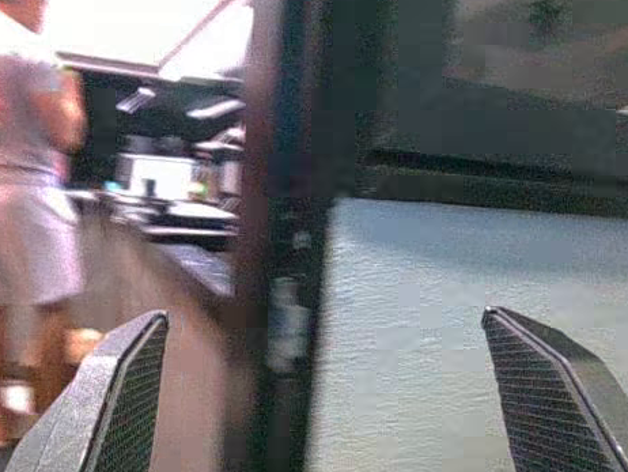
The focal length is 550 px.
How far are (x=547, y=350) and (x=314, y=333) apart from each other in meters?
0.314

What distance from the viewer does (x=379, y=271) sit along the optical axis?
0.396 m

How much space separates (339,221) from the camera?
38.0 centimetres

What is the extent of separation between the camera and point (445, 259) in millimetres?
412

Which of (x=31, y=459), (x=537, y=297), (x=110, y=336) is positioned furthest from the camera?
(x=537, y=297)

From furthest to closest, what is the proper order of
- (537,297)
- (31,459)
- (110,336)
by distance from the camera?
(537,297), (110,336), (31,459)

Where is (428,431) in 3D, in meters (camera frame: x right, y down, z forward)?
(0.092, 0.157, 0.442)

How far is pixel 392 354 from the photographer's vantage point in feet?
1.356

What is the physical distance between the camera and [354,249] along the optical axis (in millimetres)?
388

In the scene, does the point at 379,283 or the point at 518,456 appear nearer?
the point at 518,456

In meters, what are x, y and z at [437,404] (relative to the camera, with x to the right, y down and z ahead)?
(0.097, 0.134, 0.438)

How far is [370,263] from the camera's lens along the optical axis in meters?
0.393

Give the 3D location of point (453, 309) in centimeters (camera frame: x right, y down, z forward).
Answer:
(10.4, 5.6, 42.2)

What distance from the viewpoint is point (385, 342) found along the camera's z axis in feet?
1.342

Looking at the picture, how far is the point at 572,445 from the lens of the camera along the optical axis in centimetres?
8.1

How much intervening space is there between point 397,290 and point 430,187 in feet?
0.253

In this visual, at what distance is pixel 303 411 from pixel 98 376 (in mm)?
353

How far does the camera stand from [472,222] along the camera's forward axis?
419mm

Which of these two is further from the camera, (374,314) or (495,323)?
(374,314)

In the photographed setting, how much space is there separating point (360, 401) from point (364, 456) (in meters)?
0.050

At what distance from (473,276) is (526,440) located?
33.8 centimetres

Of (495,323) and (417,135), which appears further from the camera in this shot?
(417,135)
